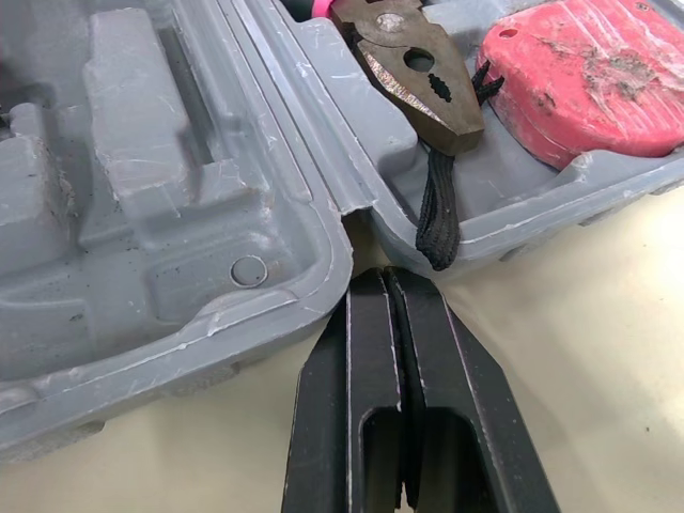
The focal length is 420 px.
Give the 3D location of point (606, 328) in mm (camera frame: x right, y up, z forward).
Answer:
(65, -17, 100)

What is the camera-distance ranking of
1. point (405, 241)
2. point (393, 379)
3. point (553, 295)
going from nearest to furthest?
point (393, 379) < point (405, 241) < point (553, 295)

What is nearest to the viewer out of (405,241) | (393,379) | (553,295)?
(393,379)

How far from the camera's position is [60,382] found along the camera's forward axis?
0.209ft

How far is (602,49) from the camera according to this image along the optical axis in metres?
0.109

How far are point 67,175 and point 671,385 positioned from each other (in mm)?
149

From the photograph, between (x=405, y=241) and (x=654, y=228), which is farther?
(x=654, y=228)

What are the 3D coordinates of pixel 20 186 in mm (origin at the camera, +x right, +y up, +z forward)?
(-64, 14, 83)

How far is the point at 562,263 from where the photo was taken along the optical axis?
0.106 m

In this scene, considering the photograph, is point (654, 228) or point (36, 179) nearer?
point (36, 179)

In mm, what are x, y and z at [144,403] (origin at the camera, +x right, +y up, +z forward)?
(-33, -24, 70)

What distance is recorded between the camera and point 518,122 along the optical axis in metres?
0.110

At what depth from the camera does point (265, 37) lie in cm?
11.0

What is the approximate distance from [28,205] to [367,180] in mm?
67

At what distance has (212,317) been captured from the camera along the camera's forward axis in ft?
0.226

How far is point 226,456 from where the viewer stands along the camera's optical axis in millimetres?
83

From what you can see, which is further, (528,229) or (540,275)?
(540,275)

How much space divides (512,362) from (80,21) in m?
0.150

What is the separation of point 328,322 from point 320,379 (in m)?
0.015

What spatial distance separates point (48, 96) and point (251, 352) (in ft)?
0.314

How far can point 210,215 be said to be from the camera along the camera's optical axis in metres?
0.093

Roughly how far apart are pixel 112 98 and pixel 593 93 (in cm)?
11.5

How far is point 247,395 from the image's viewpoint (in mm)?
87
